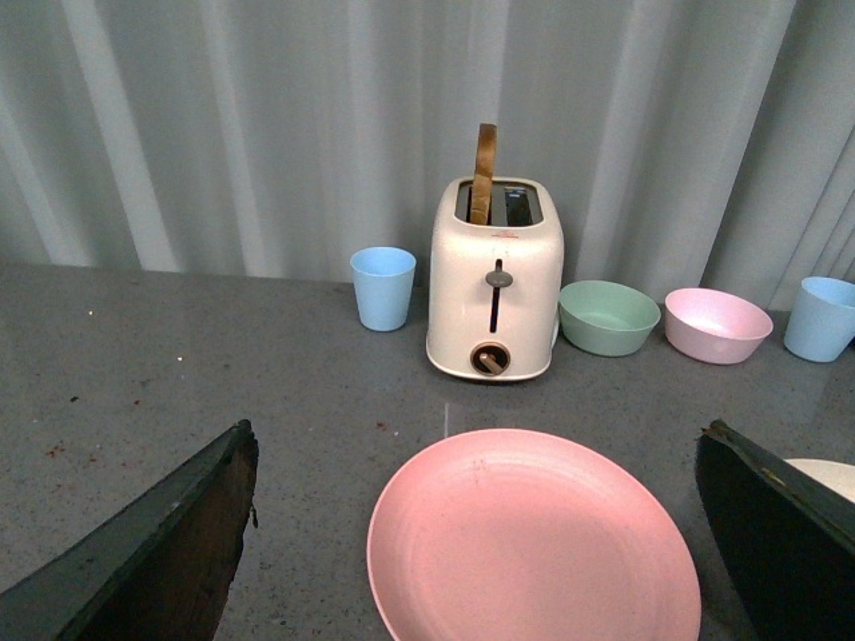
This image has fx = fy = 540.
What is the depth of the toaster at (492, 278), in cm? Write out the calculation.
Actual size ≈ 12.6 cm
Edge pixels: (431, 276), (560, 282)
Size in the image = sqrt((560 - 431)^2 + (282 - 276)^2) = 129 px
Distance from the camera = focal length * actual size / size in the image = 540 * 12.6 / 129 = 52.7 cm
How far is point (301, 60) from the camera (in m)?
0.628
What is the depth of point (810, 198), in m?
0.625
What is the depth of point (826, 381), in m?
0.602
